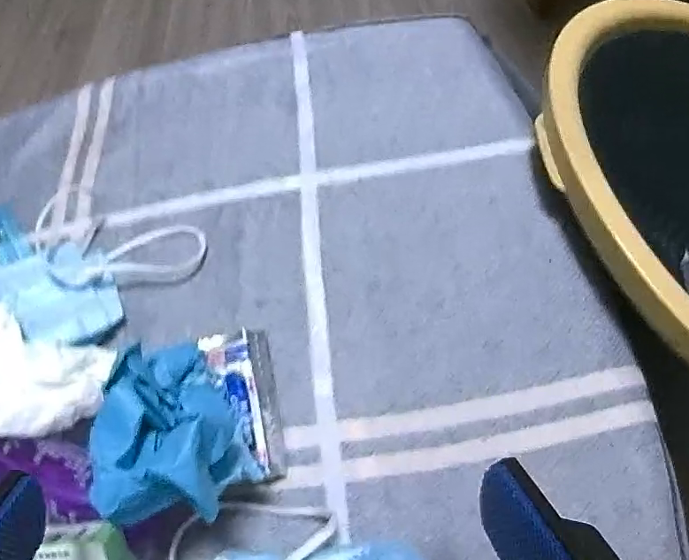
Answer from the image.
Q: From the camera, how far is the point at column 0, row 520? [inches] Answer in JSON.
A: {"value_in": 3.0}
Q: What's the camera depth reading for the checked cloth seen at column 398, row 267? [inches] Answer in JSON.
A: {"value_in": 8.9}
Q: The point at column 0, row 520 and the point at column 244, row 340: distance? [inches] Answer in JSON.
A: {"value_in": 5.2}
